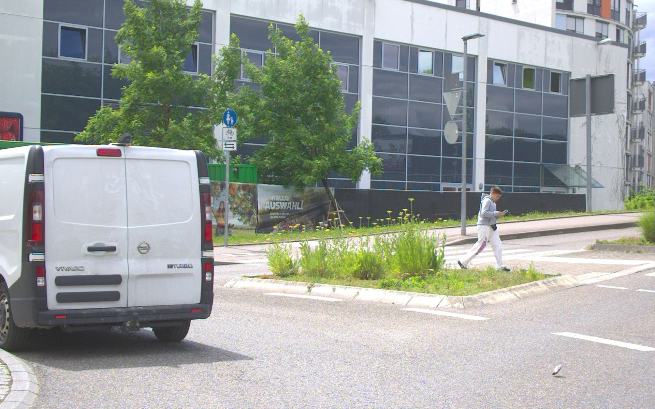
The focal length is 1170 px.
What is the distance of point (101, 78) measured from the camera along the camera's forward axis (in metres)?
39.5

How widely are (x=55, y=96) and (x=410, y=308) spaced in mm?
25322

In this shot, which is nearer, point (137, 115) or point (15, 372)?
point (15, 372)

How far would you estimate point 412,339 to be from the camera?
40.4 feet

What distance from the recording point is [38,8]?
37.5 meters

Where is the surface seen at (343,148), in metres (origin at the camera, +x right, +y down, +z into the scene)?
(0.61, -1.72, 39.21)

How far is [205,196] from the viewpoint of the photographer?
10.8 meters

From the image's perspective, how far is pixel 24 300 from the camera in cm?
1050

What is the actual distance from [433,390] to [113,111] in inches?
999

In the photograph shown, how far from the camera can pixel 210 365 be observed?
10196 mm

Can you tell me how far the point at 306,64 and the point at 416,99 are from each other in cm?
1414

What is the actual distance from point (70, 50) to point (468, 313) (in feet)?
86.8

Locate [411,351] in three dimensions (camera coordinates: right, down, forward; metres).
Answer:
(0.83, 1.46, 11.32)

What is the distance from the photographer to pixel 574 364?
34.6 feet

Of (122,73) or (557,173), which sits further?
(557,173)

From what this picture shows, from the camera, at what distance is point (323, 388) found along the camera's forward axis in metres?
9.10

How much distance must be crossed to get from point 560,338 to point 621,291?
17.9 ft

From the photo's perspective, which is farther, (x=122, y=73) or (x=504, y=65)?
(x=504, y=65)

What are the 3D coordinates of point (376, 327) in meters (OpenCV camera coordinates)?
(0.59, 1.44, 13.38)

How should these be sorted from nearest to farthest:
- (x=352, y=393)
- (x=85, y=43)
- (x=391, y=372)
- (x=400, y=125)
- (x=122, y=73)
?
1. (x=352, y=393)
2. (x=391, y=372)
3. (x=122, y=73)
4. (x=85, y=43)
5. (x=400, y=125)

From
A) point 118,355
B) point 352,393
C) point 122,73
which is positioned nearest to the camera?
point 352,393

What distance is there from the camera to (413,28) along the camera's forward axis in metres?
50.7

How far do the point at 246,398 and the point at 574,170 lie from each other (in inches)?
2125
